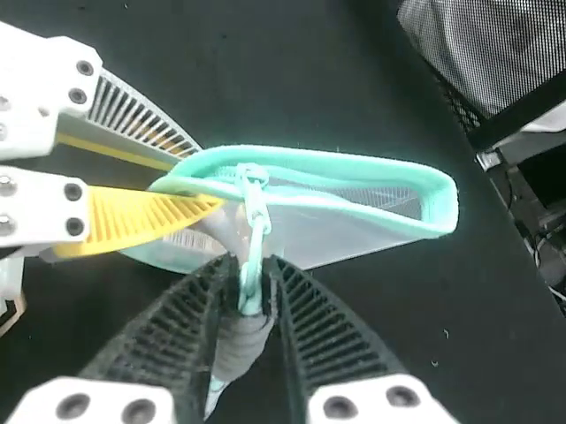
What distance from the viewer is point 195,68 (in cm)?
40.2

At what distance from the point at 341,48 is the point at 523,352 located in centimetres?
39.1

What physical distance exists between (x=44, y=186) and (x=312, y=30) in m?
0.425

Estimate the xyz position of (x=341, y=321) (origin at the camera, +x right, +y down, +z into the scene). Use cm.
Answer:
(1.6, 2.9, 10.0)

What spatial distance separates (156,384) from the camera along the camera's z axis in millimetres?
80

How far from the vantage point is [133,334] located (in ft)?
0.296

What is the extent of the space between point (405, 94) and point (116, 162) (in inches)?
13.50

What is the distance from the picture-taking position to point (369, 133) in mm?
449

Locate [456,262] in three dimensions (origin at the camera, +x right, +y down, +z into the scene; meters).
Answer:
(0.191, 0.061, 0.431)

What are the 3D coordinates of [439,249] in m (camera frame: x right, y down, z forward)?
(0.172, 0.047, 0.429)

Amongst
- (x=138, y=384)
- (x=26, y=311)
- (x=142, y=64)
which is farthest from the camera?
(x=142, y=64)

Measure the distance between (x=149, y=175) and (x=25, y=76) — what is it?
23.1 cm

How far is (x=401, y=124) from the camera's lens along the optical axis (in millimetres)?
471

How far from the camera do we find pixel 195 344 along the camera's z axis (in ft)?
0.304

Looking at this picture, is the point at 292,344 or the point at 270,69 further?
the point at 270,69

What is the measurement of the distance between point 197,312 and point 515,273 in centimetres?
45.7

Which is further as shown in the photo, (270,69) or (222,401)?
(270,69)

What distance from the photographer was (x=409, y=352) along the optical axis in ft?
1.233

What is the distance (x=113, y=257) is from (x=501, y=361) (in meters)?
0.386

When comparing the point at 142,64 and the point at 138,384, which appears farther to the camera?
the point at 142,64

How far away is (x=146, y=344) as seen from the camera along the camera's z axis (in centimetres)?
8.9

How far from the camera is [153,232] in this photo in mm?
150

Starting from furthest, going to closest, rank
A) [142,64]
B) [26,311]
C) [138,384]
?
[142,64] > [26,311] > [138,384]
